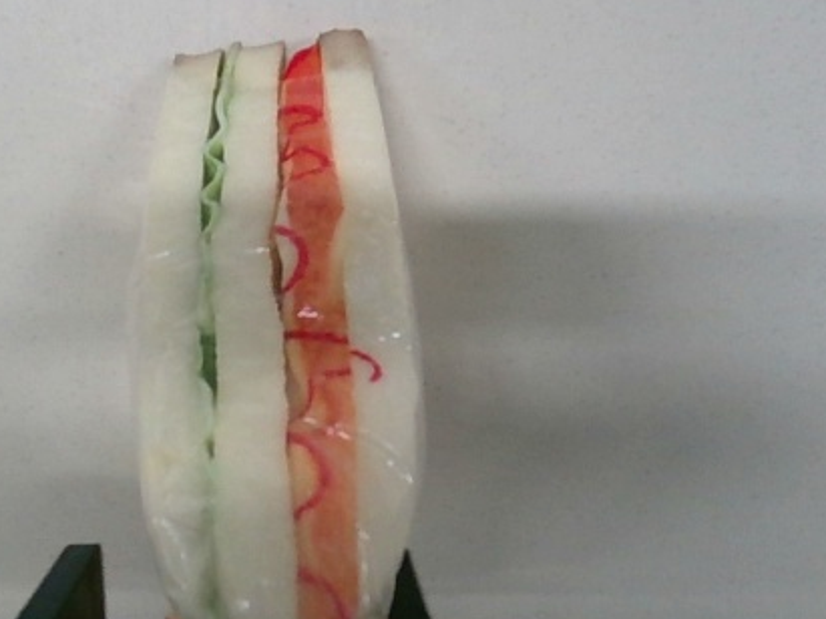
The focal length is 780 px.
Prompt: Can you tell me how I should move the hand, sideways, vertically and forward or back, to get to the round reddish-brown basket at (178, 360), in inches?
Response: Round reddish-brown basket not visible

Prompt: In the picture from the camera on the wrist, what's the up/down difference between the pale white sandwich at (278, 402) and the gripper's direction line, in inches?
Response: Up 1.8in

